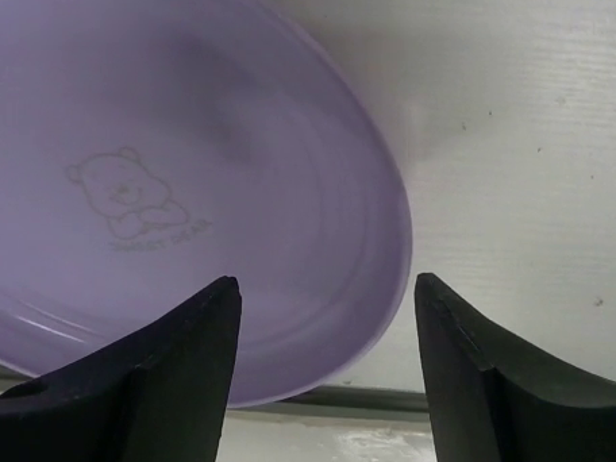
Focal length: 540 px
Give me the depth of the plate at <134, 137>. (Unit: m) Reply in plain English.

About 0.171 m from the camera.

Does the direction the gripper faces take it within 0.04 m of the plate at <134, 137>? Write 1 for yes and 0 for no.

0

